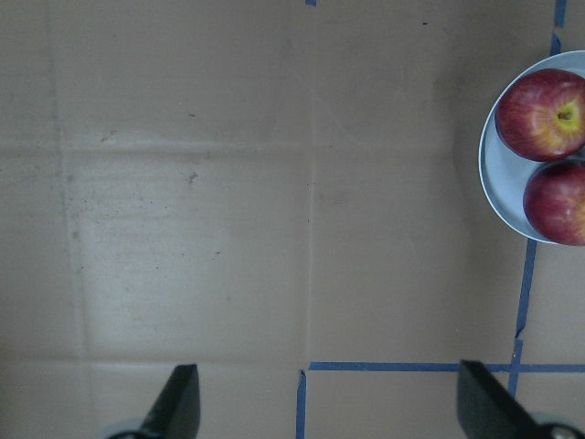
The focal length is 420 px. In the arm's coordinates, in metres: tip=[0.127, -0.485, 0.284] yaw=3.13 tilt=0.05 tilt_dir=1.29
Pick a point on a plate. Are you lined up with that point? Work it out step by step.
Plate: at (505, 173)
Where the gripper would land: (310, 237)
Gap right in the image ~ 0.193 m
Gap up in the image ~ 0.065 m
Image right, in the arm's axes = (cos(yaw), sin(yaw)) = (cos(3.13), sin(3.13)) = (-1.000, 0.012)
Image up, in the arm's axes = (-sin(yaw), cos(yaw)) = (-0.012, -1.000)
Move = gap right * image right + gap up * image up = 0.193 * (-1.000, 0.012) + 0.065 * (-0.012, -1.000) = (-0.194, -0.063) m
Goal = tip + move = (0.127, -0.485) + (-0.194, -0.063) = (-0.067, -0.548) m
Length of the move = sqrt((-0.194)**2 + (-0.063)**2) = 0.204 m
Lined up (within 0.02 m)? 0.204 >= 0.02, so no
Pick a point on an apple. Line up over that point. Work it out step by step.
Apple: at (541, 109)
Where the gripper would land: (310, 237)
Gap right in the image ~ 0.191 m
Gap up in the image ~ 0.120 m
Image right, in the arm's axes = (cos(yaw), sin(yaw)) = (cos(3.13), sin(3.13)) = (-1.000, 0.012)
Image up, in the arm's axes = (-sin(yaw), cos(yaw)) = (-0.012, -1.000)
Move = gap right * image right + gap up * image up = 0.191 * (-1.000, 0.012) + 0.120 * (-0.012, -1.000) = (-0.192, -0.118) m
Goal = tip + move = (0.127, -0.485) + (-0.192, -0.118) = (-0.065, -0.603) m
Length of the move = sqrt((-0.192)**2 + (-0.118)**2) = 0.225 m
Lined up already (within 0.02 m)? 0.225 >= 0.02, so no
